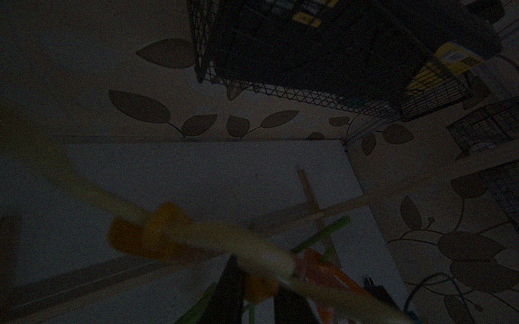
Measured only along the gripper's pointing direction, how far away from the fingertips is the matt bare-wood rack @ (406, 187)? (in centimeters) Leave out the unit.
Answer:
22.7
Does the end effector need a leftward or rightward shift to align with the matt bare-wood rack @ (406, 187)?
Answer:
right
